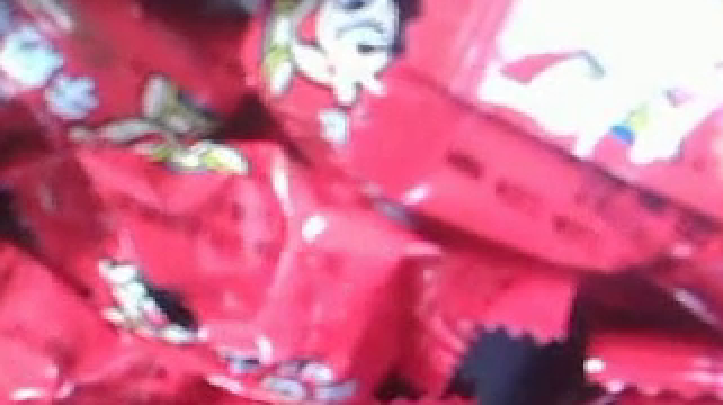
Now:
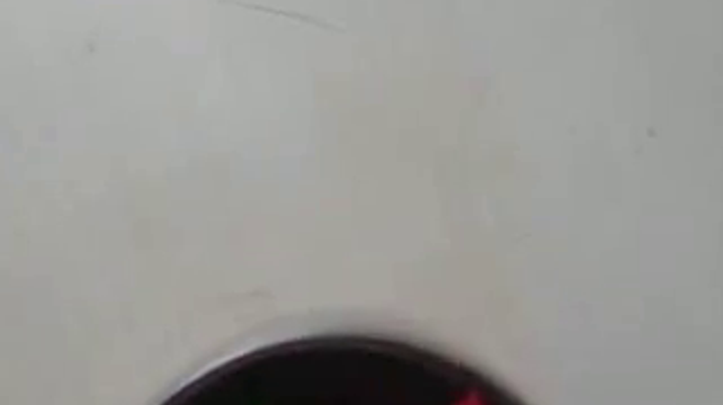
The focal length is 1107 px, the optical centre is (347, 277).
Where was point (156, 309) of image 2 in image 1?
out of view
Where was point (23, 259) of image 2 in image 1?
out of view
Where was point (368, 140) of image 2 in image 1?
out of view
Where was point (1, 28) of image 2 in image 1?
out of view
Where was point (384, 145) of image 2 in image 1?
out of view
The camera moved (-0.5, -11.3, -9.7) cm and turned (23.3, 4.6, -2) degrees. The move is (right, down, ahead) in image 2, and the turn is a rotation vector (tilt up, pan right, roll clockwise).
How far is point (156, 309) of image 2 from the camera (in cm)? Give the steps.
Same point in image 1: out of view, so can't triangulate
Depth by eye ≈ 21.7 cm
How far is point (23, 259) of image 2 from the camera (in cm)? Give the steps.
Same point in image 1: out of view, so can't triangulate
Depth by eye ≈ 21.8 cm
